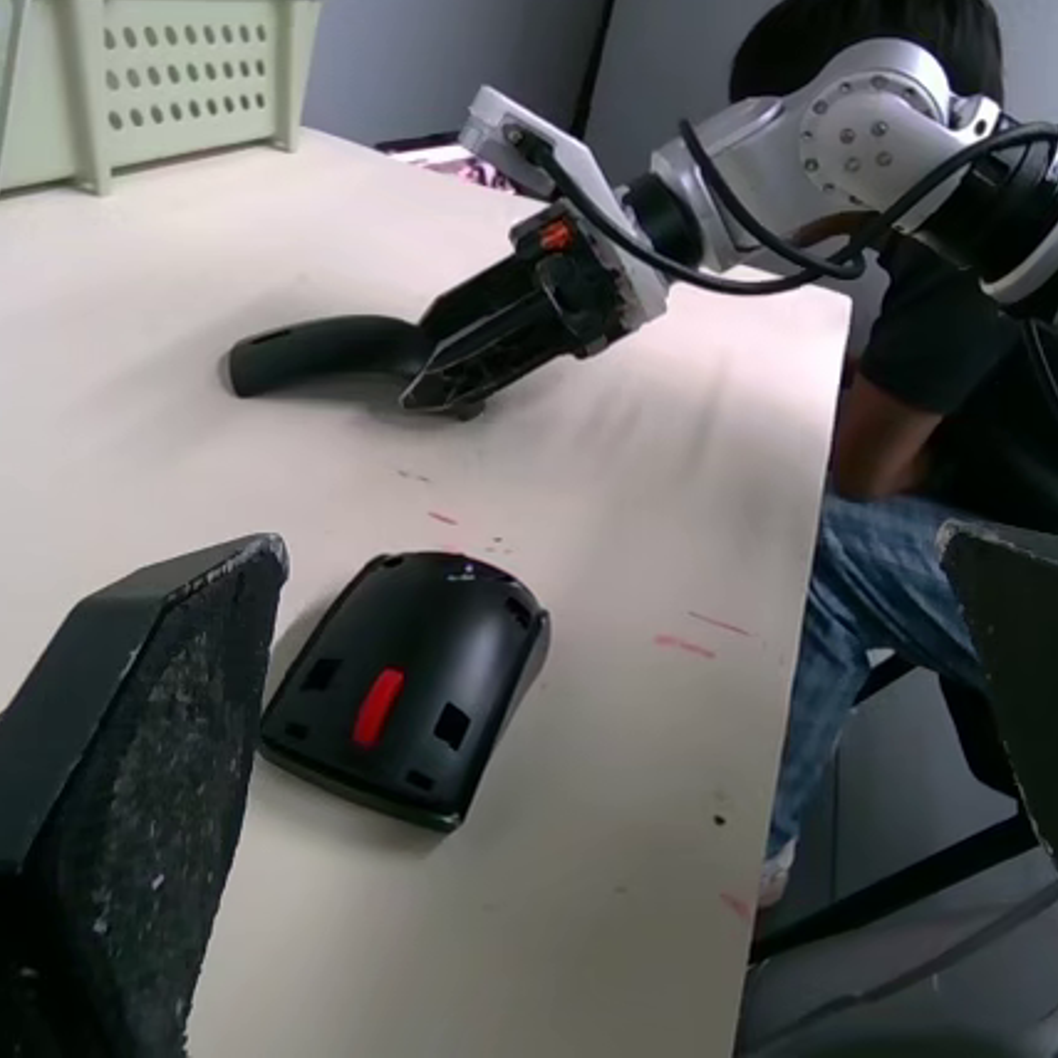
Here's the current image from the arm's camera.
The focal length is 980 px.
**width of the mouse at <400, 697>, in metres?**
0.056 metres

